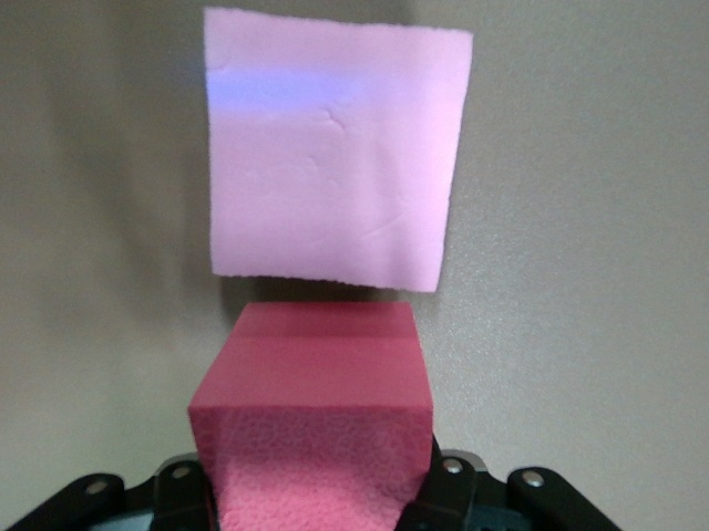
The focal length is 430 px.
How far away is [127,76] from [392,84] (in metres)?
0.11

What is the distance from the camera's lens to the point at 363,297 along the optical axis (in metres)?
0.17

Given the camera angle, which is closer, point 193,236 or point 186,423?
point 193,236

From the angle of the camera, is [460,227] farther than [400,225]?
Yes

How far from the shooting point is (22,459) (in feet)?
0.70

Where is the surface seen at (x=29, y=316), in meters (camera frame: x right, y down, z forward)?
(-0.146, 0.022, 0.189)

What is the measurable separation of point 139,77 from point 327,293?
107 mm

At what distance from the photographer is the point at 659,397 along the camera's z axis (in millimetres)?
188

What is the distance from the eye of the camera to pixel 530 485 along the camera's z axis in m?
0.10

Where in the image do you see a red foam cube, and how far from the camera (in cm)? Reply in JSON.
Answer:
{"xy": [316, 409], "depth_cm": 10.0}

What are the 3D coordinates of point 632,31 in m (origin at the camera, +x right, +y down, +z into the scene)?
(0.094, -0.081, 0.145)

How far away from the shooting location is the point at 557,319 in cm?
17.8

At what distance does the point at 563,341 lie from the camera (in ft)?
0.59

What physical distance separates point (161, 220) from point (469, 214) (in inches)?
4.81

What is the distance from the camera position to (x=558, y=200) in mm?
163

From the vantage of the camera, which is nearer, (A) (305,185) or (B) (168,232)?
(A) (305,185)

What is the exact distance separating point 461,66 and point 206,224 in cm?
11.5

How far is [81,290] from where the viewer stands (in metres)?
0.18
